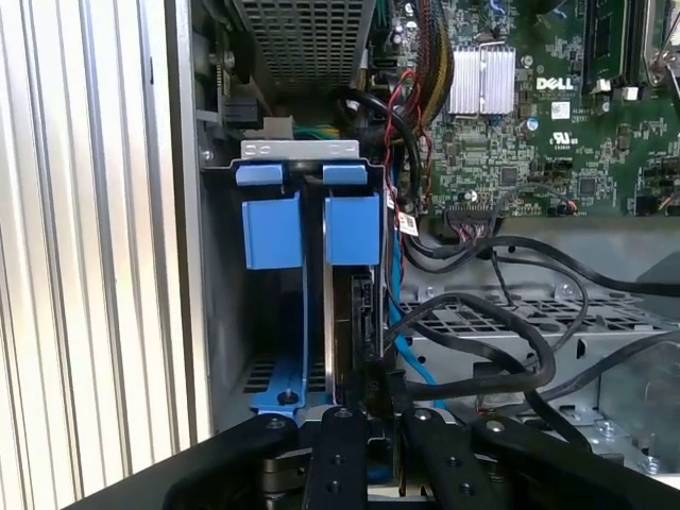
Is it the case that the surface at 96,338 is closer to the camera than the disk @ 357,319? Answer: no
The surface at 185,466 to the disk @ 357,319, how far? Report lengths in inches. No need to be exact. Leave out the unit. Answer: 4
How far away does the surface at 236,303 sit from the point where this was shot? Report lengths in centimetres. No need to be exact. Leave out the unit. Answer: 21
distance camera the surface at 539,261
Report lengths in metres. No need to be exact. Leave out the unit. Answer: 0.33
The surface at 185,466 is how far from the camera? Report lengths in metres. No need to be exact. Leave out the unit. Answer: 0.09
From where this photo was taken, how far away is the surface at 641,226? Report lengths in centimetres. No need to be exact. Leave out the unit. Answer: 33
